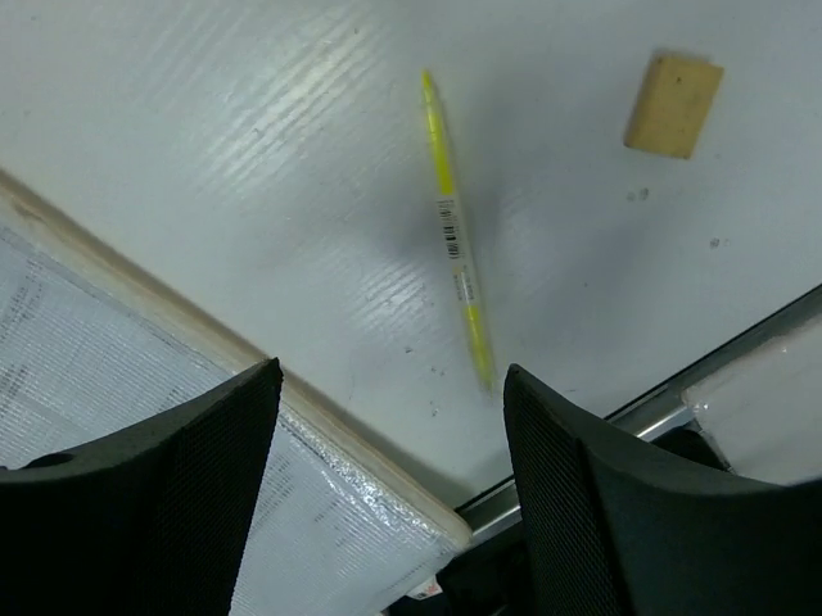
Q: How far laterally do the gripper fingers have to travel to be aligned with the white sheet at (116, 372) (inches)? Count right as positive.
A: -5.3
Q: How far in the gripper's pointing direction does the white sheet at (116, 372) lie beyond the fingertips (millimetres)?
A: 46
